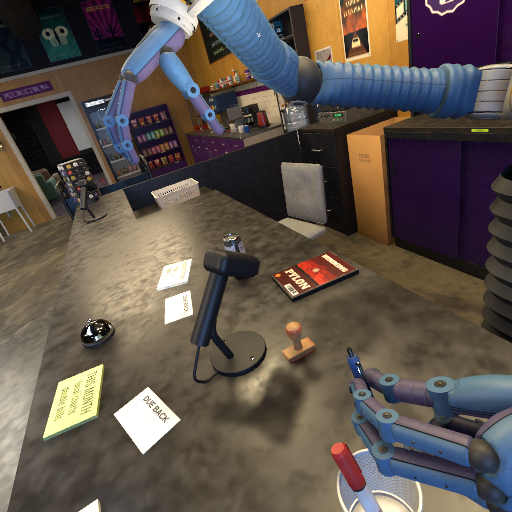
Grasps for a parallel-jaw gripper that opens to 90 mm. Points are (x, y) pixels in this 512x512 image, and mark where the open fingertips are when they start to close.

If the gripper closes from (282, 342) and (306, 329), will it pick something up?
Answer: Yes

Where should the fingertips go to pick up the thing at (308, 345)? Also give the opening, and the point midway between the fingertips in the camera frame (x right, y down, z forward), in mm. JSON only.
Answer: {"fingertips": [[285, 341], [303, 331]], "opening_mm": 41, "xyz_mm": [74, 153, 635]}

